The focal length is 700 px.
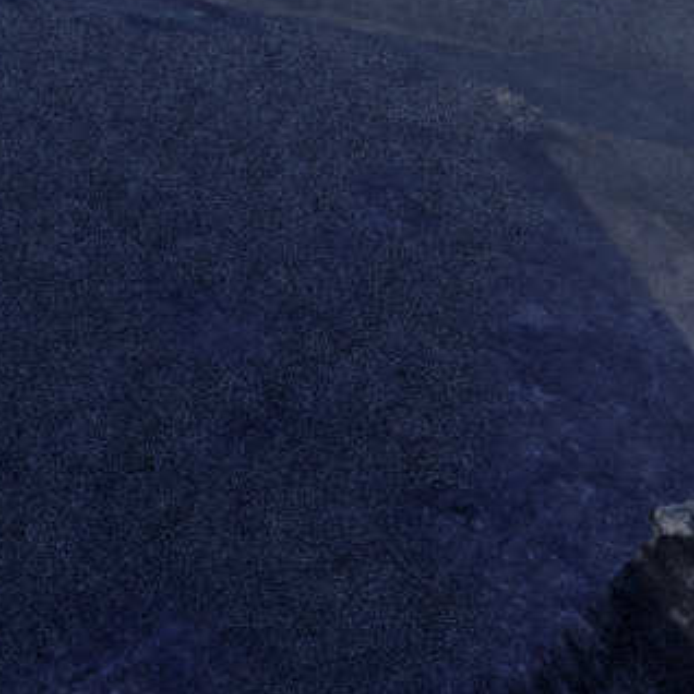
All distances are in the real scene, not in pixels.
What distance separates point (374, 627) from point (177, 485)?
1743 millimetres

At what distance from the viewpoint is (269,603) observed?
4.79 metres

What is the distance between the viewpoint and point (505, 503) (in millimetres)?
6195

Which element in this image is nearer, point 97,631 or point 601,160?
point 97,631

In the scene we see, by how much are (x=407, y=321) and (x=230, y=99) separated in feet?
17.0

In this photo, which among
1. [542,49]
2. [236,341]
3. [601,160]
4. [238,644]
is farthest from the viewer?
[542,49]

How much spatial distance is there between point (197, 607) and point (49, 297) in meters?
3.29

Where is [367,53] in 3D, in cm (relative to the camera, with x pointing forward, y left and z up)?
(1387, -43, 582)

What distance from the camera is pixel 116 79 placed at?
10085 mm

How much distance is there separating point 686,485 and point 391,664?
3759mm

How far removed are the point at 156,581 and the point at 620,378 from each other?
221 inches

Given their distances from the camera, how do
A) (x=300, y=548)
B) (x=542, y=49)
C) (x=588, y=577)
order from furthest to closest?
1. (x=542, y=49)
2. (x=588, y=577)
3. (x=300, y=548)

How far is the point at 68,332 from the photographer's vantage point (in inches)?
244

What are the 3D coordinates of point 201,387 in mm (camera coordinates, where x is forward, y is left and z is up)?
(6310, 1294, -364)

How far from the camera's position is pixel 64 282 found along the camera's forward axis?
6.50 m

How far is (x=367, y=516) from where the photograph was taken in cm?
526

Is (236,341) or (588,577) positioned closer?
(588,577)

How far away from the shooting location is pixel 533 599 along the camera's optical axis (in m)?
5.50

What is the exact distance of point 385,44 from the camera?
50.8ft

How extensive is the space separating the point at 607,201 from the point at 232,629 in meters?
9.81

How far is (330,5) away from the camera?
16297mm

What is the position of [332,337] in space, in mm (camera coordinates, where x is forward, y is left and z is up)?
(6723, 128, 93)

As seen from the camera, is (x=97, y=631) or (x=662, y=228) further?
(x=662, y=228)
